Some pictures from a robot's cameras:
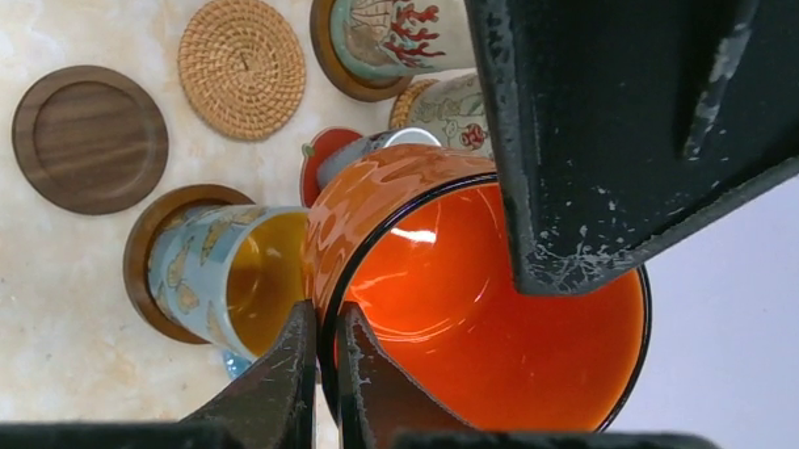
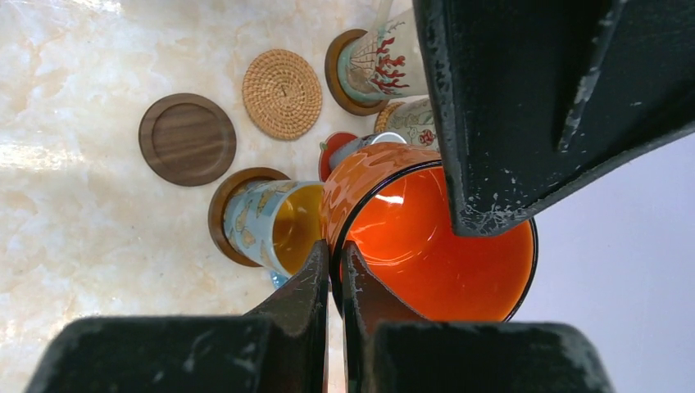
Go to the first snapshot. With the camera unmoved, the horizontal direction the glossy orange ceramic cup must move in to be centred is left.
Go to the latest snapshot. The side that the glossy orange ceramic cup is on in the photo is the right.
